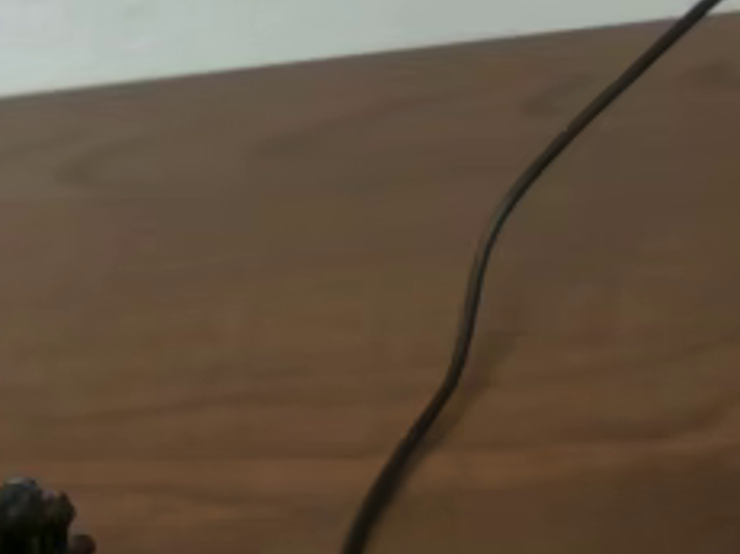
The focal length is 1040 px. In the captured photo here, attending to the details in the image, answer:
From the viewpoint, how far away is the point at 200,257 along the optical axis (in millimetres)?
474

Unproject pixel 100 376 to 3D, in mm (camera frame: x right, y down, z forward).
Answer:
(-98, 36, 419)

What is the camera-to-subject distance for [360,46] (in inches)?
24.49

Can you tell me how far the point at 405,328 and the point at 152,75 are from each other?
12.40 inches

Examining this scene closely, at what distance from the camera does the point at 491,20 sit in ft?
1.98

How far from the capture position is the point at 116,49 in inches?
25.14

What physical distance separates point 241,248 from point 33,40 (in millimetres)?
251

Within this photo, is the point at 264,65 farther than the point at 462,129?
Yes

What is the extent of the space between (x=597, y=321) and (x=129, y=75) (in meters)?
0.38

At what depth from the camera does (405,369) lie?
0.38 meters

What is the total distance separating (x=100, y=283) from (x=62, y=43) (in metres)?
0.23

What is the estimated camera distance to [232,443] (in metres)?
0.37

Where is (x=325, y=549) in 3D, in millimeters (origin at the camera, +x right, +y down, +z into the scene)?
(-12, 80, 324)

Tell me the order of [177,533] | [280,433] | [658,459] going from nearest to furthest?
[658,459]
[177,533]
[280,433]

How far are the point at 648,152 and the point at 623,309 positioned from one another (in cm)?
11.7

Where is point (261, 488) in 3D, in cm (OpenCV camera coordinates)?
(-3.3, 6.7, 35.1)

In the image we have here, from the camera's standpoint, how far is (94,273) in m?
0.48

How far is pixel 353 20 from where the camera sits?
0.61 metres

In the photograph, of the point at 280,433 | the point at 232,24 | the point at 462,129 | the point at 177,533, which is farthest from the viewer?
the point at 232,24

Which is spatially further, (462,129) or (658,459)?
(462,129)

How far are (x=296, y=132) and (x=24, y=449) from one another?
227 millimetres

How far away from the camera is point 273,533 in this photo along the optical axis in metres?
0.33

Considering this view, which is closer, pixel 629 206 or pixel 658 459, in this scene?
pixel 658 459
